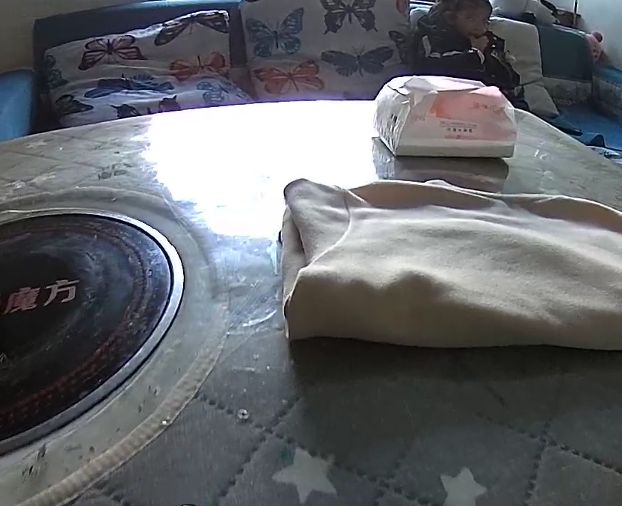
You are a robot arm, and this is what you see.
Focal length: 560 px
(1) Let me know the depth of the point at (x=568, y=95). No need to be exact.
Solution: About 2.24 metres.
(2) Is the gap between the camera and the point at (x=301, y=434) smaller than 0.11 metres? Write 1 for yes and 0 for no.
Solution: 0
